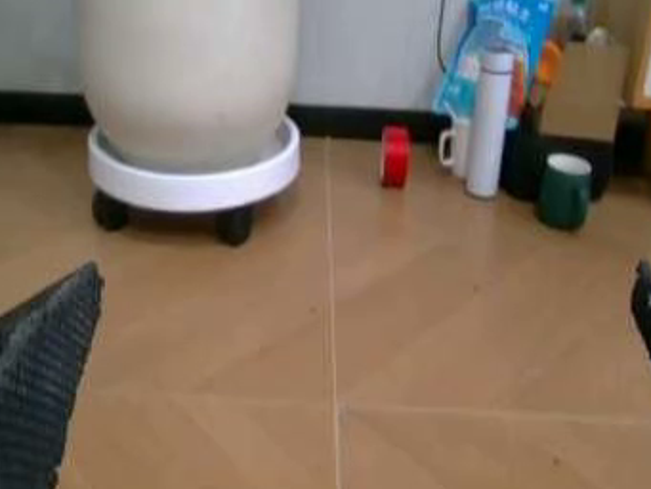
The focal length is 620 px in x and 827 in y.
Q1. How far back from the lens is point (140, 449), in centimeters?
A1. Roughly 68.0 cm

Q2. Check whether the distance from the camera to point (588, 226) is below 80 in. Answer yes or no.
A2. Yes

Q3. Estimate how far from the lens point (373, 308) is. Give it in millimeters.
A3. Roughly 943 mm

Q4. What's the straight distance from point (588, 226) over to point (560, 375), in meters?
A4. Roughly 0.448 m

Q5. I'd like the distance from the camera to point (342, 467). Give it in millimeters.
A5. Roughly 682 mm

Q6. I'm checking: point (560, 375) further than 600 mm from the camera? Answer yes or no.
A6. Yes

